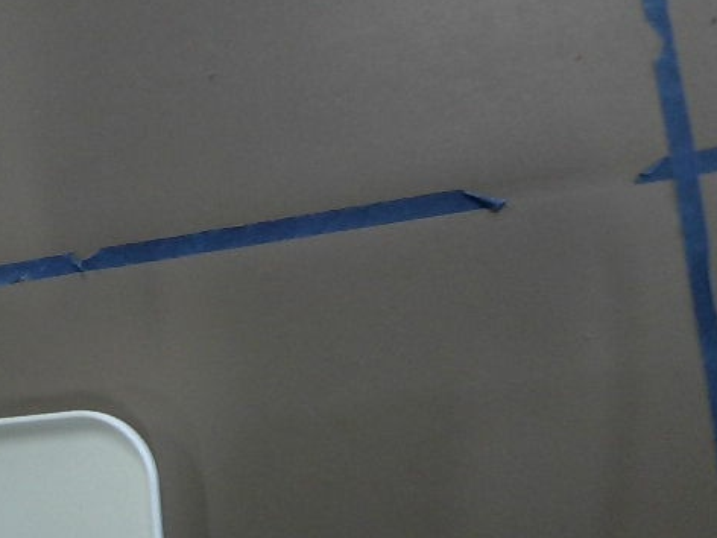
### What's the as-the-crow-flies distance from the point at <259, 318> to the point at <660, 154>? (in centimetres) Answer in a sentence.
The point at <660, 154> lies at a distance from the point at <259, 318> of about 18.4 cm.

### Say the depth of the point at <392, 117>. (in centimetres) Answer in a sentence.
The point at <392, 117> is at a depth of 31.3 cm.

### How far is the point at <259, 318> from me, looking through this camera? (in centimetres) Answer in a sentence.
In camera coordinates, the point at <259, 318> has a depth of 31.3 cm.

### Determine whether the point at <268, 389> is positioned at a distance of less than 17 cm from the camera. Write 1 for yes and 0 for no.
0

